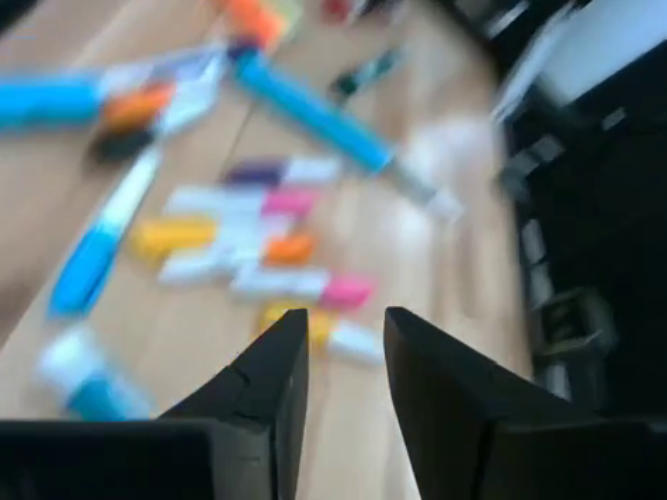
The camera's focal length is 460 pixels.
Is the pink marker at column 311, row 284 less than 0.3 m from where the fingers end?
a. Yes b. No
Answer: a
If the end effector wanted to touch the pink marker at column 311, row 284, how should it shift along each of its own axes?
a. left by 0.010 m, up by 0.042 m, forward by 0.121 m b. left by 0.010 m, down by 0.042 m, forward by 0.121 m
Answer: b
